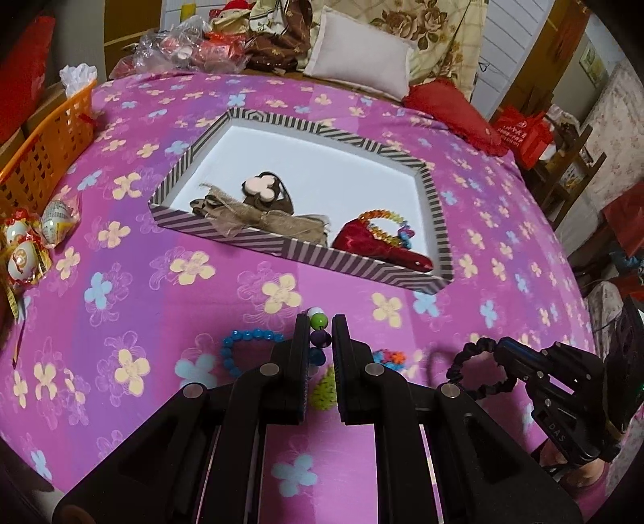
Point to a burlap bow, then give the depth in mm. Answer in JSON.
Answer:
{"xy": [257, 218], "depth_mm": 219}

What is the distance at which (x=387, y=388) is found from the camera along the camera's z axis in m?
0.070

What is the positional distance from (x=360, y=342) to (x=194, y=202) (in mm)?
201

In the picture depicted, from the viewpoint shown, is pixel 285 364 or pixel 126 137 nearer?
pixel 285 364

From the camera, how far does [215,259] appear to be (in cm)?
23.0

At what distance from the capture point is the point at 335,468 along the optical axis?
154mm

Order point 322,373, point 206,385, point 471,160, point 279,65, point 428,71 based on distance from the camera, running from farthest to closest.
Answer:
point 428,71, point 279,65, point 471,160, point 322,373, point 206,385

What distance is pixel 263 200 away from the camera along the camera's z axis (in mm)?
246

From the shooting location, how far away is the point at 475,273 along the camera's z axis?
312mm

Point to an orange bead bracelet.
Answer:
(380, 226)

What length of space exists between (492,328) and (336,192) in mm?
283

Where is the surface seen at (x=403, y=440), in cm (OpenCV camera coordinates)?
(2.2, 4.6, 5.0)

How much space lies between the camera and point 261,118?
1.103ft

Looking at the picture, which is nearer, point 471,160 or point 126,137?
point 126,137

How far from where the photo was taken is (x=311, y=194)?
304 millimetres

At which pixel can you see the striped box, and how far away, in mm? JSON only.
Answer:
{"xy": [305, 252], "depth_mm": 229}

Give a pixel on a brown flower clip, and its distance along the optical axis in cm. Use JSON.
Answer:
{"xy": [263, 187], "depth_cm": 25.2}

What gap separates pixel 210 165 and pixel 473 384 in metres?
0.427

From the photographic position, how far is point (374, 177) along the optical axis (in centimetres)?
35.7

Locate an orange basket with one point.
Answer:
(44, 148)

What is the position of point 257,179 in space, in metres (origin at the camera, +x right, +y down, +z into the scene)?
(-0.066, -0.092, 0.256)

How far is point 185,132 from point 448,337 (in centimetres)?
48.1
